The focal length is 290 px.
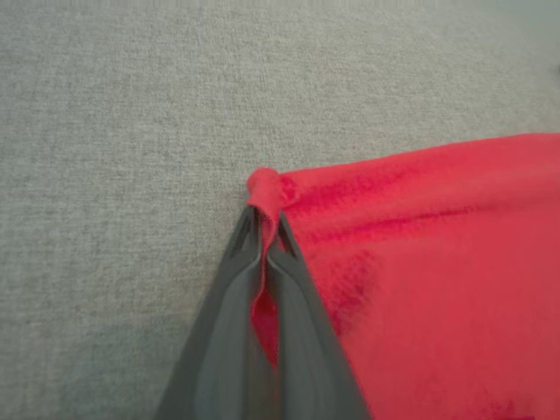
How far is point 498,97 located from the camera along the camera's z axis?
0.604ft

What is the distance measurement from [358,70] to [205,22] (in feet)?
0.274

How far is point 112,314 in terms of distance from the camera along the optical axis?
0.266 ft

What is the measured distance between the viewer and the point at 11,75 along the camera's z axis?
0.097 metres

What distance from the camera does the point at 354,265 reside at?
10.9 centimetres

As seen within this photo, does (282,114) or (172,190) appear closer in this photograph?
(172,190)

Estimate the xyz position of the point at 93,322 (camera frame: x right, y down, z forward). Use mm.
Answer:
(-54, 33, 79)

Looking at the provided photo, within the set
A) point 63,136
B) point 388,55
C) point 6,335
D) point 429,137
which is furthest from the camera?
point 388,55

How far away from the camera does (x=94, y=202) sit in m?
0.090

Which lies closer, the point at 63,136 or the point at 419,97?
the point at 63,136

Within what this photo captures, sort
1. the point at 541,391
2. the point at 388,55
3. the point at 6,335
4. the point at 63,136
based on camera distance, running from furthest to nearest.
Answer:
the point at 388,55 > the point at 541,391 > the point at 63,136 > the point at 6,335

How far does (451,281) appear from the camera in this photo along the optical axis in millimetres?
120

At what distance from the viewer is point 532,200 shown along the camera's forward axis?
151 mm

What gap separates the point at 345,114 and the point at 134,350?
0.127 m

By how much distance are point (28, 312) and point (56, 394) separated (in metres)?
0.024

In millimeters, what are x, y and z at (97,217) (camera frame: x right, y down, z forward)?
(-60, 2, 89)

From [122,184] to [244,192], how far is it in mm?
43

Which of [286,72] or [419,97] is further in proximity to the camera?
[419,97]

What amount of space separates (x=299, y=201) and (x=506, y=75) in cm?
19.4

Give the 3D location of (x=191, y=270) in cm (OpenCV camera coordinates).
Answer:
(-2.9, 2.0, 9.2)

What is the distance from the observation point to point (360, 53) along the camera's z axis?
16.1 cm

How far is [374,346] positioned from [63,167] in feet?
0.405

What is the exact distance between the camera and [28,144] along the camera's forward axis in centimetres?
9.0
